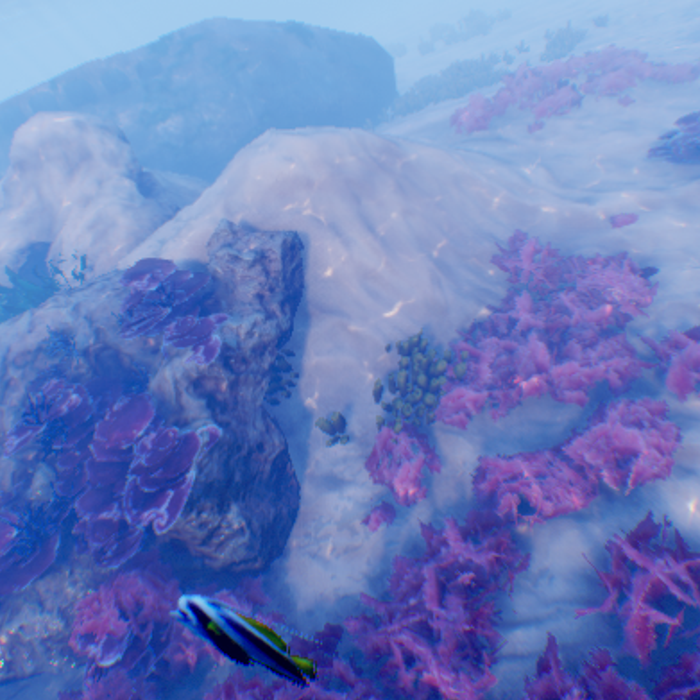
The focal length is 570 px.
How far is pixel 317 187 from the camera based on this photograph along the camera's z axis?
1035 centimetres

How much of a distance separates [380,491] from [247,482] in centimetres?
200

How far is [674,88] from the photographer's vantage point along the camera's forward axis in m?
16.2

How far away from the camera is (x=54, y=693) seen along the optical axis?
7766mm

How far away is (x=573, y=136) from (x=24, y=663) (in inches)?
618

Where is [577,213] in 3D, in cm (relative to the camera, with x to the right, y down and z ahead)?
(482, -298, 1245)

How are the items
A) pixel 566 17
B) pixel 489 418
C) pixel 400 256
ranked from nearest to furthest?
pixel 489 418 → pixel 400 256 → pixel 566 17

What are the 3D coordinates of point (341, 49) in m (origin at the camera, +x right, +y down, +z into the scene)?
(-0.34, -11.49, 20.51)

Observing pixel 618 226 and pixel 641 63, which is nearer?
pixel 618 226

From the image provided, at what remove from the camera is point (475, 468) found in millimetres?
8324

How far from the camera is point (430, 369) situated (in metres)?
9.75

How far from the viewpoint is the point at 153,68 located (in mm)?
19150

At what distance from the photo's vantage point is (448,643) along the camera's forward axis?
6.39 meters

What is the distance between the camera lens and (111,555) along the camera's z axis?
7503mm

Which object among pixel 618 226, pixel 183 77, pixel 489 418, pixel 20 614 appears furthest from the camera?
pixel 183 77

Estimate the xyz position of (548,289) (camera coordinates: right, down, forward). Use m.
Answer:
(3.69, -1.21, 11.08)

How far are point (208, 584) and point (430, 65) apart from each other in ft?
95.2

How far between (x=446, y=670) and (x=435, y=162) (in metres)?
9.15

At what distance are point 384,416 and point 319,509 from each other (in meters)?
1.80

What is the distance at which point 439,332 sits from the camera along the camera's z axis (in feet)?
34.4

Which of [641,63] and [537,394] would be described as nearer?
[537,394]

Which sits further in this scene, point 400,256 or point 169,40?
point 169,40

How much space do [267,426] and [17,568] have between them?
3.75 m
